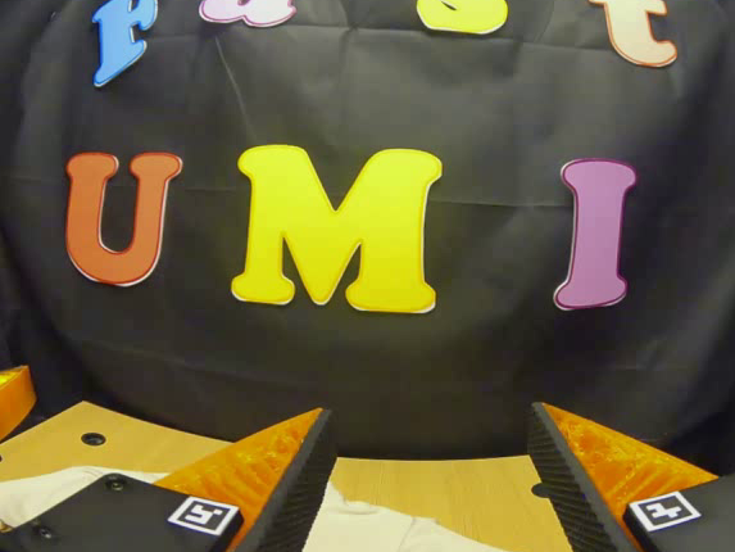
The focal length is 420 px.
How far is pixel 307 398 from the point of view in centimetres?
80.7

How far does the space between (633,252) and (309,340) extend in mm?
687

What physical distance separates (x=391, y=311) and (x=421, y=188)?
0.272 meters

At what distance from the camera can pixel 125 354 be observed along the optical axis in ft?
2.743

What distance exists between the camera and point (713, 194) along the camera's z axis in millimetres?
668

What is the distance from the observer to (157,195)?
0.804 meters

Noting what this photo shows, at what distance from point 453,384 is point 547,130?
0.613 meters

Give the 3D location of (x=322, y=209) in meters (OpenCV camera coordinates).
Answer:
(-0.088, -0.141, 0.777)

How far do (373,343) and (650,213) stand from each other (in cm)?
65.0

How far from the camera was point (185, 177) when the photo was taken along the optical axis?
796mm

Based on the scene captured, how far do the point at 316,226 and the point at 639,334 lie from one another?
719 mm

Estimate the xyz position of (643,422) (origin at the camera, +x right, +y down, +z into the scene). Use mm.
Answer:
(605, 412, 734)

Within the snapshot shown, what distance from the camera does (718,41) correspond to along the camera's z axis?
0.607 metres

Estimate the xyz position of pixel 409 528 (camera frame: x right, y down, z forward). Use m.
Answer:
(0.044, 0.448, 0.526)

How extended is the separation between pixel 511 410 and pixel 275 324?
514 millimetres

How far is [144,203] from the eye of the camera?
808 mm

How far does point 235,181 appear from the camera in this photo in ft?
2.578

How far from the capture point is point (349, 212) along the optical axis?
0.772 m
